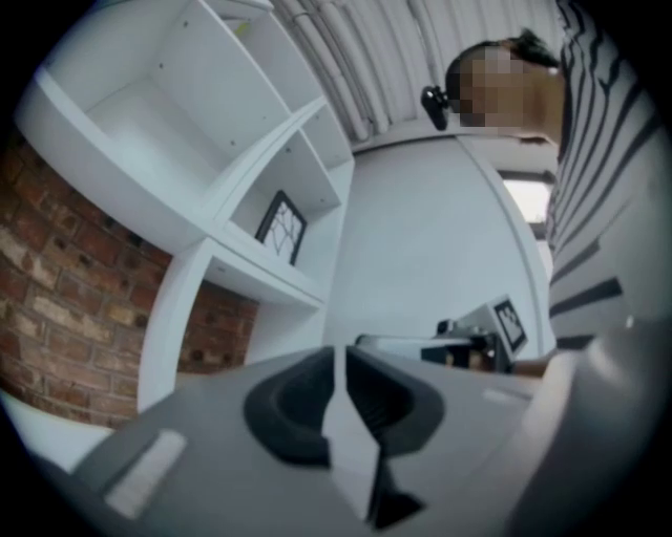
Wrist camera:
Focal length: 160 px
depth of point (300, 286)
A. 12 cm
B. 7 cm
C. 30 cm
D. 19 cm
C.
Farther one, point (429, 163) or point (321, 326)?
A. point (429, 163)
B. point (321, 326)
A.
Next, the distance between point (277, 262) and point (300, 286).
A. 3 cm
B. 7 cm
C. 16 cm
B.
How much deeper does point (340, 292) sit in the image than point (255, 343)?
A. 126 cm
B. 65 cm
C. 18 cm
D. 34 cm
D.
